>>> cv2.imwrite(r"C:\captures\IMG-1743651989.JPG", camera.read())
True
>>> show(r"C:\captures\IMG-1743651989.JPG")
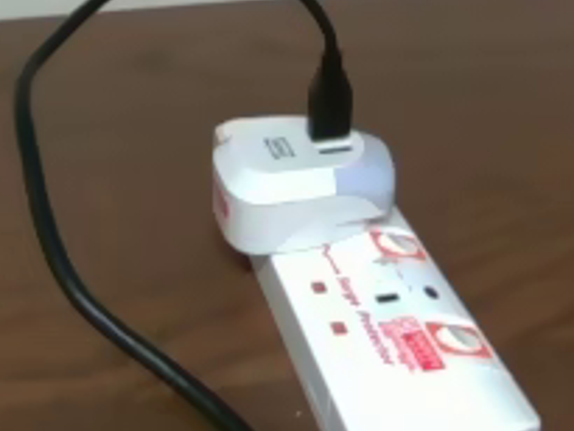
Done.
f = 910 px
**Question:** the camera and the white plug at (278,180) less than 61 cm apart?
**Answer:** Yep.

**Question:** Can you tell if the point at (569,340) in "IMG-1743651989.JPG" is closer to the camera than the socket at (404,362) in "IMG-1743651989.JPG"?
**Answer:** Nope.

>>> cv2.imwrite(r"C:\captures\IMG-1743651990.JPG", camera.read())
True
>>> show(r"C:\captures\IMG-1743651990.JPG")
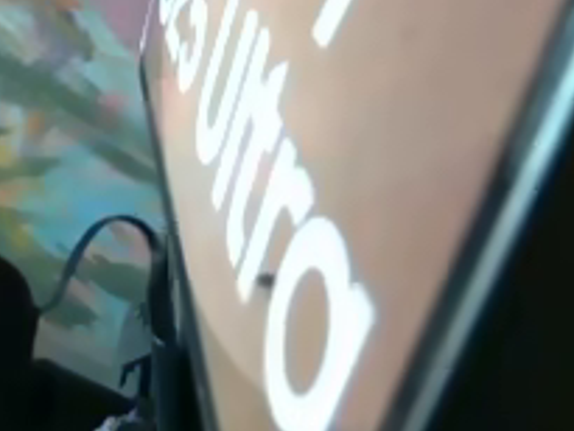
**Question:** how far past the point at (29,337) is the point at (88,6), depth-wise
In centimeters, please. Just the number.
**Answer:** 62.2

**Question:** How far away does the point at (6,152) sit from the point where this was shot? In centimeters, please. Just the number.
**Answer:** 123.1

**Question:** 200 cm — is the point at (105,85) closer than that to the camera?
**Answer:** Yep.

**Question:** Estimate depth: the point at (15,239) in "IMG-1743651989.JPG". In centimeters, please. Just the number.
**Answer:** 38.3

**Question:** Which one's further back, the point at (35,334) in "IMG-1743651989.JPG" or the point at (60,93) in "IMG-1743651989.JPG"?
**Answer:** point at (60,93) in "IMG-1743651989.JPG"

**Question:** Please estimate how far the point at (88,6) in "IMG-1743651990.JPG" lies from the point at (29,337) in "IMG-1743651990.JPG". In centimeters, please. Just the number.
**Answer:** 69.2

